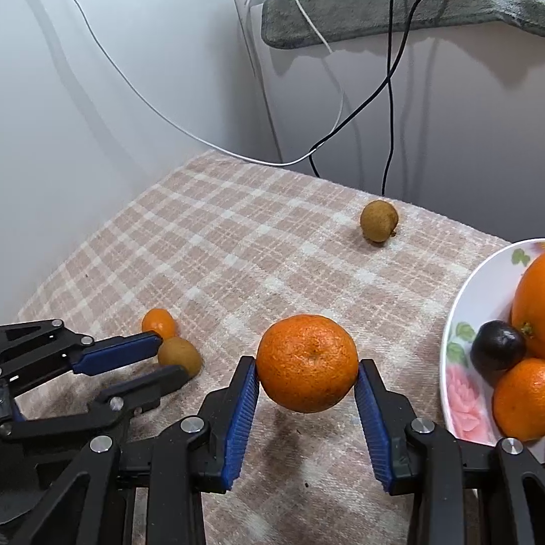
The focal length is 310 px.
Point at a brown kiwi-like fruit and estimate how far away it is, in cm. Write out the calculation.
Location: (377, 219)
Edge pixels: (372, 241), (385, 201)
Apparent size = √((385 - 372)² + (241 - 201)²) = 42 px
True size ≈ 3.0 cm
Distance from the camera = focal length × true size / apparent size = 310 × 3.0 / 42 = 22.1 cm
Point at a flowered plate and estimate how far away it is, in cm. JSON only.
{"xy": [483, 298], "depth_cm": 14.2}
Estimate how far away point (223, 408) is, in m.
0.087
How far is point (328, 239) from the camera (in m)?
0.227
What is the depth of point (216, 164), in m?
0.348
